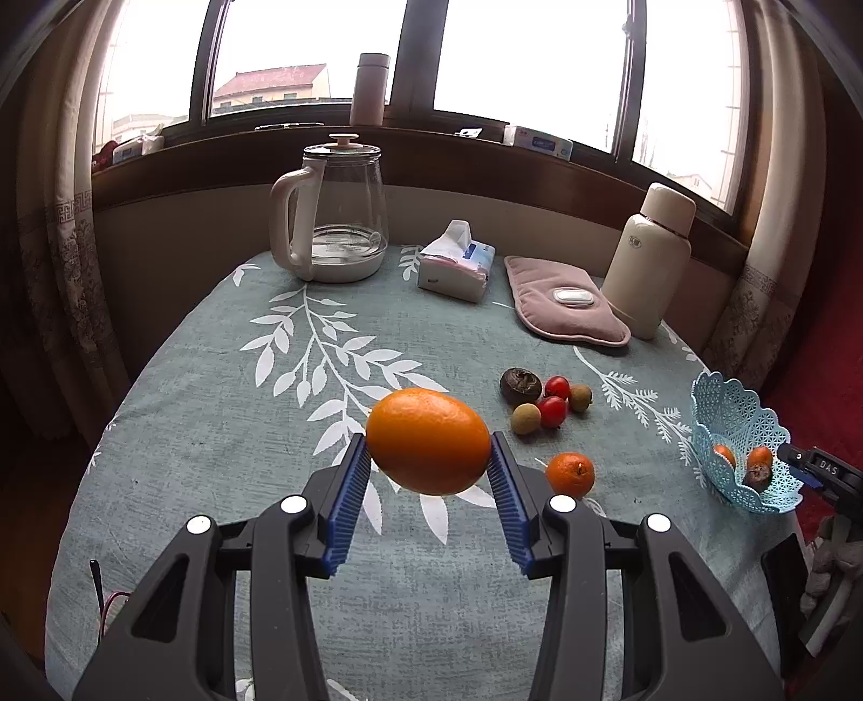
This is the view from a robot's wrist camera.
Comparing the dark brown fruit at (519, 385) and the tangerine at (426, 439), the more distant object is the dark brown fruit.
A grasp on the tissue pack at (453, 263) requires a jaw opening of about 10 centimetres.
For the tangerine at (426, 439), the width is 4 centimetres.
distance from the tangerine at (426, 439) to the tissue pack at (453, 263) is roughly 37 centimetres
